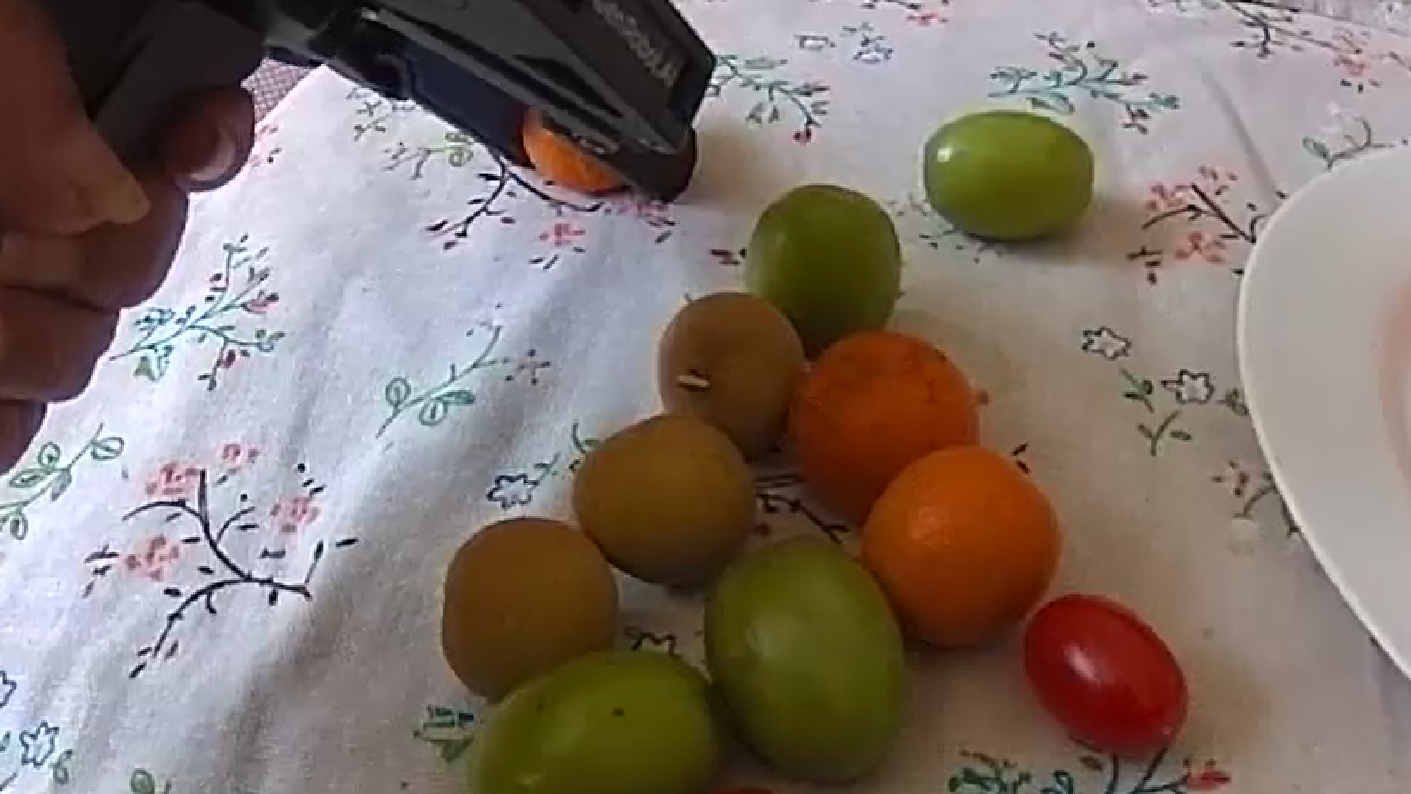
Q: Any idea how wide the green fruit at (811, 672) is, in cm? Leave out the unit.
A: 2.7
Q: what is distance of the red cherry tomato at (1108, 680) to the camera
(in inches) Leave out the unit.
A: 7.1
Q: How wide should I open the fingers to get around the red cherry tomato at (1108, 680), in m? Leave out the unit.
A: 0.019
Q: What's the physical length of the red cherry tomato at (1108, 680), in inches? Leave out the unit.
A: 1.1
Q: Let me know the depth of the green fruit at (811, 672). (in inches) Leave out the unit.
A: 7.0
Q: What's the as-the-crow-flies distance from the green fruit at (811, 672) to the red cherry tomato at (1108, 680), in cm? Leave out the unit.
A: 4.3
